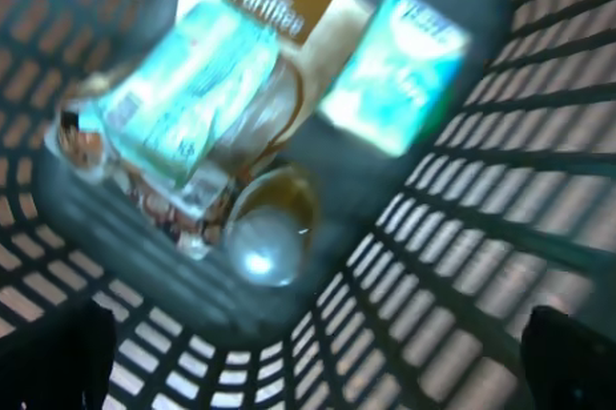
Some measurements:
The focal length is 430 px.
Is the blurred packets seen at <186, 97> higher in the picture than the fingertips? yes
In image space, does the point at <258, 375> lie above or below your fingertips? below
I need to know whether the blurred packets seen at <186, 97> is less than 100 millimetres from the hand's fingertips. no
